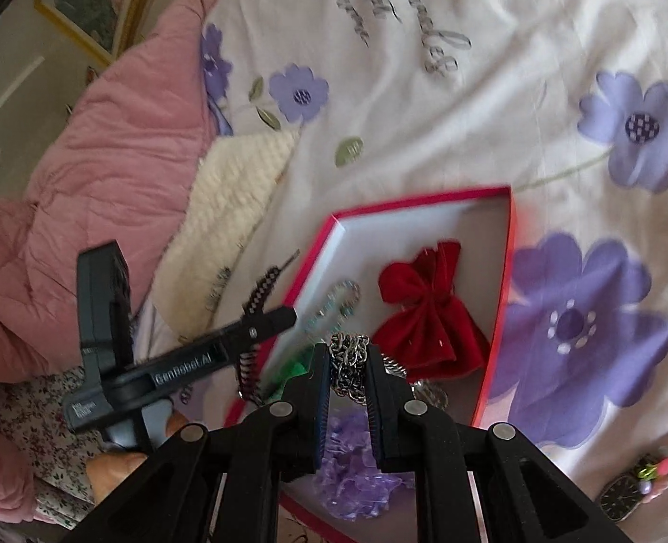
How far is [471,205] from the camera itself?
24.1cm

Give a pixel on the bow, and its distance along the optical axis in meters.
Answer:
(427, 311), 0.193 meters

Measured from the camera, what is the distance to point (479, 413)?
5.33 inches

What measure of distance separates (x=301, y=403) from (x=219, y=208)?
0.556 meters

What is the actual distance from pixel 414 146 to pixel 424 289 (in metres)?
0.201

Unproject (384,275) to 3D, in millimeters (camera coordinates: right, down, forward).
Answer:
(42, 3, 244)

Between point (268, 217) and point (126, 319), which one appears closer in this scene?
point (126, 319)

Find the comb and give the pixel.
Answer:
(261,290)

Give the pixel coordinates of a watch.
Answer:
(623, 497)

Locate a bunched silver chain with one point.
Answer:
(349, 352)

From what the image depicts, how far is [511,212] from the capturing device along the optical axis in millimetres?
189

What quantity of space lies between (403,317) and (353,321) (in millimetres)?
72

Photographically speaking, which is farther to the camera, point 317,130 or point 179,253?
point 179,253

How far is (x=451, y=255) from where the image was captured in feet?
0.723

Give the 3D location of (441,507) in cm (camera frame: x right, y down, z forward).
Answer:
(2.1, 4.7, 4.2)

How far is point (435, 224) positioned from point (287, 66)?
433 millimetres

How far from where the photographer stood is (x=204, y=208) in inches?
23.47

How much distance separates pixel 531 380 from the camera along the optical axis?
14.4 centimetres

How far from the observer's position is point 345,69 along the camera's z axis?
1.352 feet

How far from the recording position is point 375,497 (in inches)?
5.24

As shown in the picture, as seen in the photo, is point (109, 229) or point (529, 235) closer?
point (529, 235)
